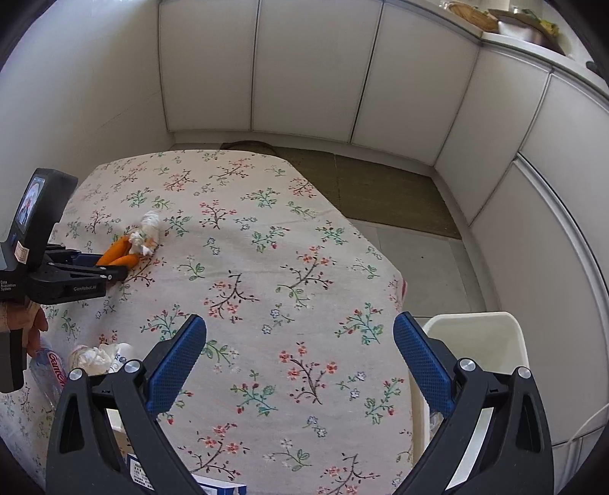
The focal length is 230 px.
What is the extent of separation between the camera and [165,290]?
0.226m

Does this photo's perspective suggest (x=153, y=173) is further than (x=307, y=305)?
Yes

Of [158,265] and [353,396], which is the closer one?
[353,396]

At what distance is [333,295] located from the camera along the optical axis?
0.248m

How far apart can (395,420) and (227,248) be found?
258 mm

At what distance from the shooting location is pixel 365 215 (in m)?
0.739

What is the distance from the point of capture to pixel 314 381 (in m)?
0.190

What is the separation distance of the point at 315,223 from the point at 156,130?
89.5 centimetres

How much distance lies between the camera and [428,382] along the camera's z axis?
0.069 meters

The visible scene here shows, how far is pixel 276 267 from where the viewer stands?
25.9 centimetres

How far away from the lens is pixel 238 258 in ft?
0.846

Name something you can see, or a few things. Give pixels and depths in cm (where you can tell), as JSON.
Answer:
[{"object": "white bin", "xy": [495, 342]}, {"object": "plastic bottle", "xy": [50, 369]}, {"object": "peel", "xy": [117, 253], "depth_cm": 23.0}, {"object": "mat", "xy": [380, 190], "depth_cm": 83.8}]

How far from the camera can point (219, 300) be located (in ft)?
0.751

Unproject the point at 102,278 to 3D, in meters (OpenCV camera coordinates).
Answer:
(-0.182, 0.024, 0.159)

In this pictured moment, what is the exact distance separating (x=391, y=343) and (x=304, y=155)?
0.863 m

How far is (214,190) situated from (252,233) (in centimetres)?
10.9

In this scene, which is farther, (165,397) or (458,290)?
(458,290)

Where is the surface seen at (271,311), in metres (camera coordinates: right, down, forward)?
(-0.028, 0.059, 0.229)
